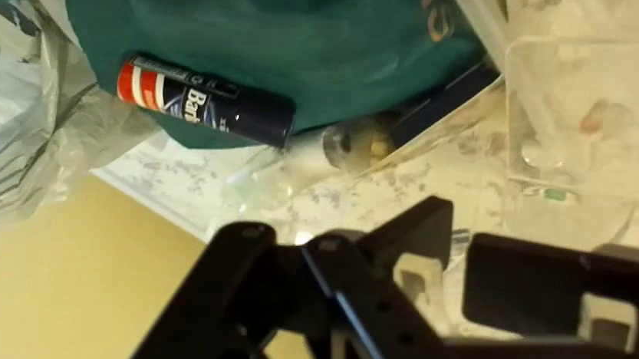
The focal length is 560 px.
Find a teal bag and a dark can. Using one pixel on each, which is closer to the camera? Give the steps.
Teal bag: at (271, 41), depth ≈ 35.2 cm
Dark can: at (211, 101), depth ≈ 39.6 cm
Comparison: 35.2 < 39.6
Closer: teal bag
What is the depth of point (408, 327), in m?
0.09
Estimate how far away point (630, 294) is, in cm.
10.0
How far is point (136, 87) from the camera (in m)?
0.40
